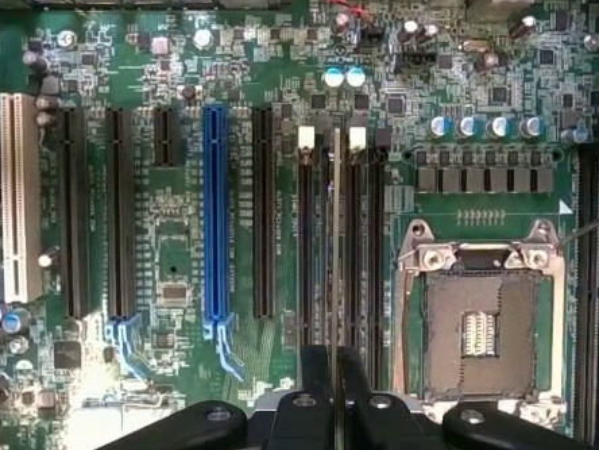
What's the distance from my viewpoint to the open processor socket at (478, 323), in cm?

Seen from the camera, the open processor socket at (478, 323) lies at a depth of 23.8 centimetres.

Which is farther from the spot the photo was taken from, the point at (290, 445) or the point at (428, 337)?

In this photo, of the point at (290, 445) and the point at (428, 337), the more distant one is the point at (428, 337).

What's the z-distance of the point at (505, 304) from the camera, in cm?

The point at (505, 304) has a depth from the camera of 23.7 centimetres.

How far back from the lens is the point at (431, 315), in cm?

The camera sees the point at (431, 315) at a depth of 23.7 centimetres.

